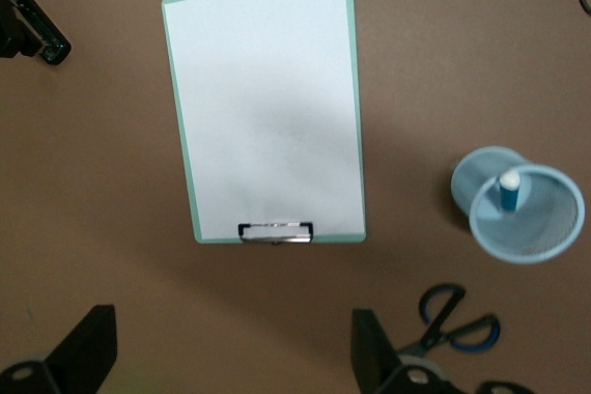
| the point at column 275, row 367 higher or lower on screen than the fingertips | lower |
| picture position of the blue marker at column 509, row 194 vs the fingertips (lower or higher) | higher |
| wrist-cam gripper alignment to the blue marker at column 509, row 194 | 232 mm right, then 17 mm up |
